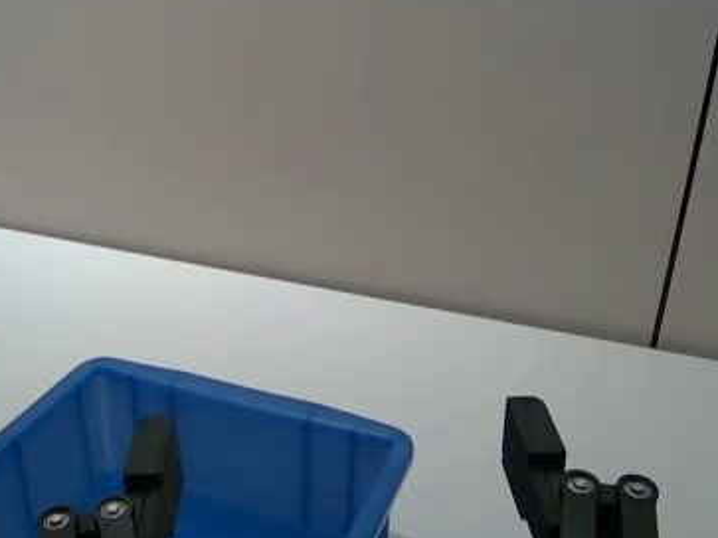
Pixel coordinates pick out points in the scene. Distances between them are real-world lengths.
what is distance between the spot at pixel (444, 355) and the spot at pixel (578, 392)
approx 92 mm
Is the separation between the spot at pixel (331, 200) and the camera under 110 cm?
yes
